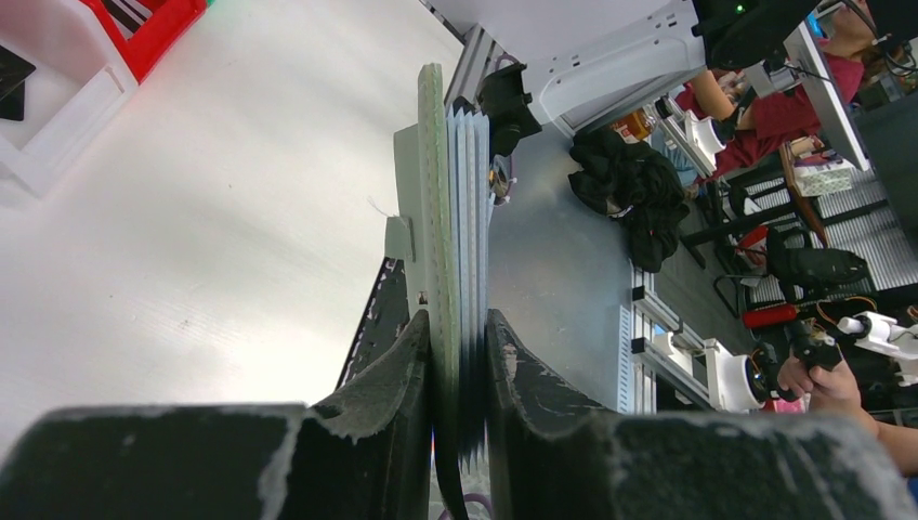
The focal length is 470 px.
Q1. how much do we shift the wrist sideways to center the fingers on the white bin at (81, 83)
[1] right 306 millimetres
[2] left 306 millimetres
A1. [2]

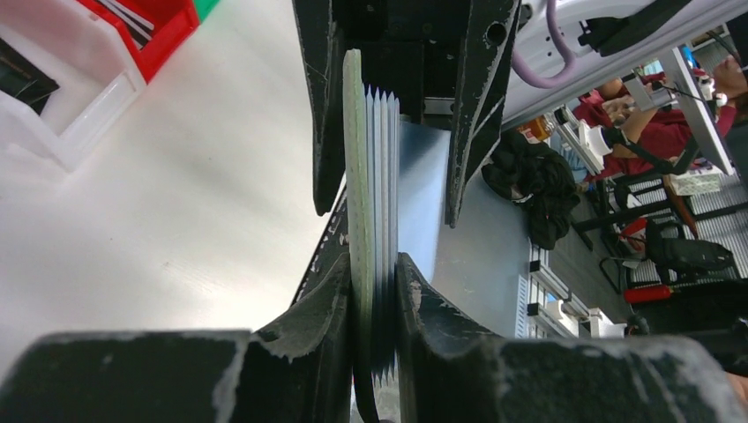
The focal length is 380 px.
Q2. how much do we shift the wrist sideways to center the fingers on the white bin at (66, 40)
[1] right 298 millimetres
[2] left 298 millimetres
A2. [2]

